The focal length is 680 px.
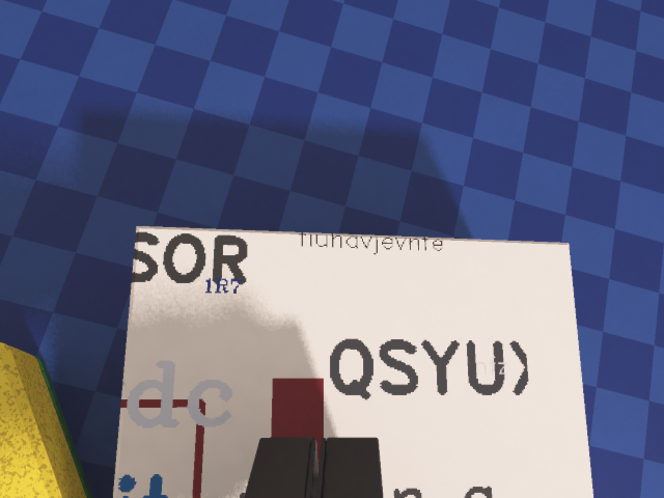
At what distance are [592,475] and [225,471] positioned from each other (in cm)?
11.8

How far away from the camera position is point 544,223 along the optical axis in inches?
8.63

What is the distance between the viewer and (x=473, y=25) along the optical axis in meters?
0.237

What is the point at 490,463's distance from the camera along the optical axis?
0.145 meters

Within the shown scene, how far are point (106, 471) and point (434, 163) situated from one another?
0.133 metres

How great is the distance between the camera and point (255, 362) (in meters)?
0.145

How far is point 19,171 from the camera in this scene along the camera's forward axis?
20.4 cm

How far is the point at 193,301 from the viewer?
14.7 cm

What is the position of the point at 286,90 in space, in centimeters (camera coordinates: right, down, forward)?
(-1.5, -5.1, 22.1)

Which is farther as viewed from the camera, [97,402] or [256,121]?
[256,121]

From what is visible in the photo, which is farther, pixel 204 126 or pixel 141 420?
pixel 204 126

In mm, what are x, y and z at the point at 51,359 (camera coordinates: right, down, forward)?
(-77, 30, 190)

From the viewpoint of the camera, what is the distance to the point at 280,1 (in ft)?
0.755

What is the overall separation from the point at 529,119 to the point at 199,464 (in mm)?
158

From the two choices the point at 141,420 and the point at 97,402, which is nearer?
the point at 141,420

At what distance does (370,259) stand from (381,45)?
10.5 cm

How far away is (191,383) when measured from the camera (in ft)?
0.468
